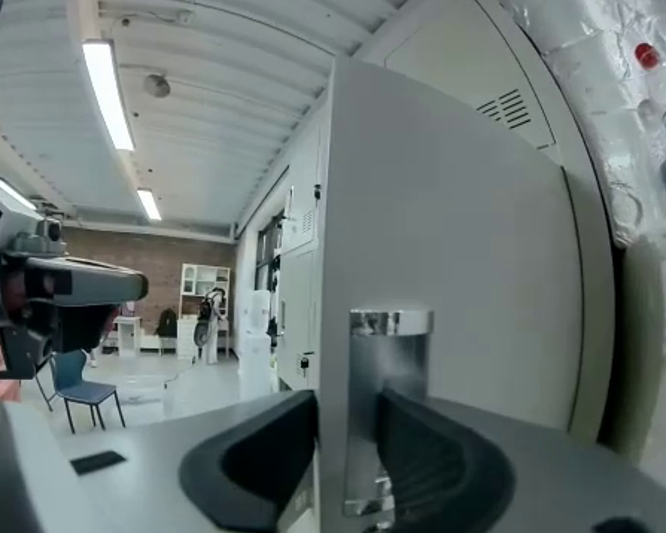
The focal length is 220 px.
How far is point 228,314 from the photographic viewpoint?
14.501 feet

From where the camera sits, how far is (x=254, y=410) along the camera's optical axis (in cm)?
7.5

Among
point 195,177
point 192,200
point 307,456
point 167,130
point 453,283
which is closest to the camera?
point 307,456

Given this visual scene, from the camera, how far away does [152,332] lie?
369.6 centimetres

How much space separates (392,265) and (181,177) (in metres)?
3.733

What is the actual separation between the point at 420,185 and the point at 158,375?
399.4cm

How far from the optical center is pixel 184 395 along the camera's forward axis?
218.7cm

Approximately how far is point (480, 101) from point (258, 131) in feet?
7.891

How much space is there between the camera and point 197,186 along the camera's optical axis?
3135 millimetres

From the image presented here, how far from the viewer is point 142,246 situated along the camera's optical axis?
387.2 cm

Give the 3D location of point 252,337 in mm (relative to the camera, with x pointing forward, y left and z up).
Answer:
(2074, 791, -681)

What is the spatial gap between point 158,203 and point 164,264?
122.8 centimetres

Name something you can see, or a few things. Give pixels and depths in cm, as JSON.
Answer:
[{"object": "locker door", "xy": [459, 231], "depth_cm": 11.0}]

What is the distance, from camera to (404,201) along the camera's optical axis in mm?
105

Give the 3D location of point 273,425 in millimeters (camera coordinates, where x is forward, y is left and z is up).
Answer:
(67, 22, -55)

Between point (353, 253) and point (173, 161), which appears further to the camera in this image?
point (173, 161)

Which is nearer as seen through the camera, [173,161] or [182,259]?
[173,161]

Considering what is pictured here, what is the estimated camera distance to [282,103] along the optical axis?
1.759 metres
